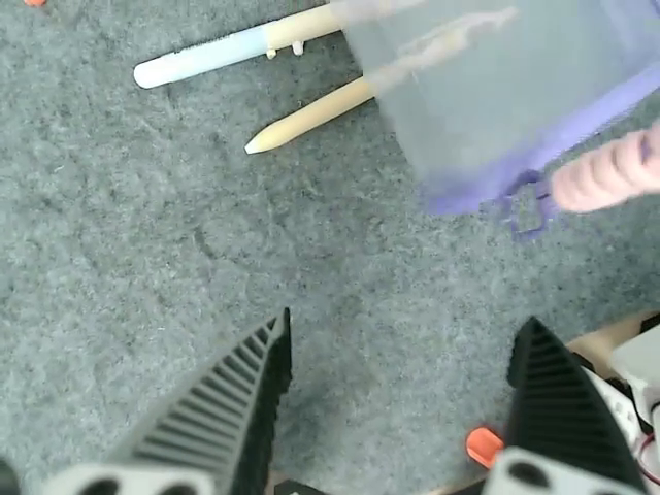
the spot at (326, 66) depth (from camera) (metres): 0.20
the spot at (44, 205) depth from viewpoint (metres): 0.22
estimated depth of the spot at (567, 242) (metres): 0.23
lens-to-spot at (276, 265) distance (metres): 0.23
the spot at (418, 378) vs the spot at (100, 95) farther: spot at (418, 378)
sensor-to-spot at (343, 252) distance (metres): 0.23
